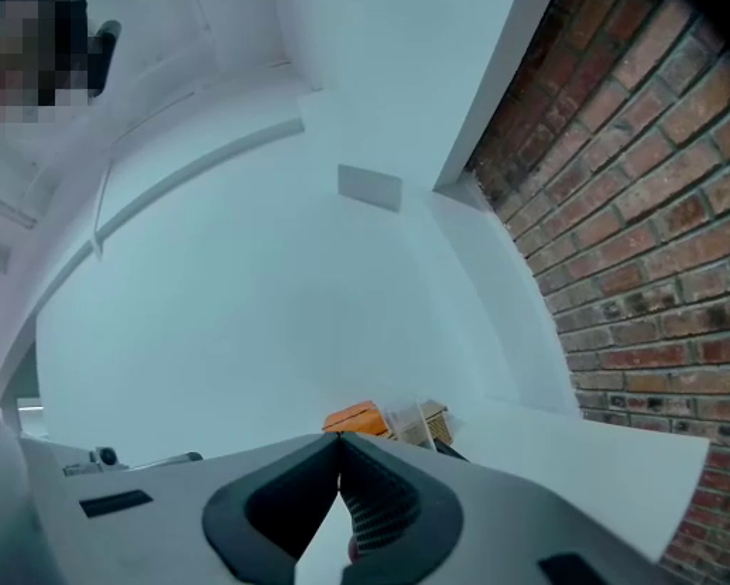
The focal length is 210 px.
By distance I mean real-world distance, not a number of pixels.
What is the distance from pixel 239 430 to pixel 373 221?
2.699 ft

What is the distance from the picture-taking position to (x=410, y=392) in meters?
0.583

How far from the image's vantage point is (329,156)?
82.4 cm

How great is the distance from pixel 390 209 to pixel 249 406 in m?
0.813

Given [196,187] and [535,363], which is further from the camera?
[196,187]

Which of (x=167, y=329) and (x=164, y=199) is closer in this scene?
(x=167, y=329)

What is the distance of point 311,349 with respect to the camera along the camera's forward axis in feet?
1.956

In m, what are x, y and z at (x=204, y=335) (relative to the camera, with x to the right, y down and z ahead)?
(-0.527, 0.130, 0.575)

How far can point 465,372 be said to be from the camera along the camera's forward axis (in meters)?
0.613

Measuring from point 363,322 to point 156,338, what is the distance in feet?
2.486

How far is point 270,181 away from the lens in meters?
0.794

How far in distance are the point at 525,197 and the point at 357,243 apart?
515mm

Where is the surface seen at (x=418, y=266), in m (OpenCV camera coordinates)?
(0.180, -0.089, 0.714)

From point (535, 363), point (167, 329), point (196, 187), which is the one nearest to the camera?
point (535, 363)

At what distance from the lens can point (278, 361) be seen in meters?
0.574

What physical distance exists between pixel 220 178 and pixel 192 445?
3.536ft

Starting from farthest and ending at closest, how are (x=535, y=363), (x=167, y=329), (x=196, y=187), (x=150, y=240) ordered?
(x=196, y=187), (x=150, y=240), (x=167, y=329), (x=535, y=363)

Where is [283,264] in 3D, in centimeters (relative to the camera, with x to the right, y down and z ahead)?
(-26.9, -9.6, 67.7)

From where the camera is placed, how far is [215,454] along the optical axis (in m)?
0.453

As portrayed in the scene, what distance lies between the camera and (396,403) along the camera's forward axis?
56.7 cm

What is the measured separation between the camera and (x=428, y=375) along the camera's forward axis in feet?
1.978

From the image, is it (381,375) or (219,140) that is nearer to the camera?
(381,375)

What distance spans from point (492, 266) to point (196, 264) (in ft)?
3.198
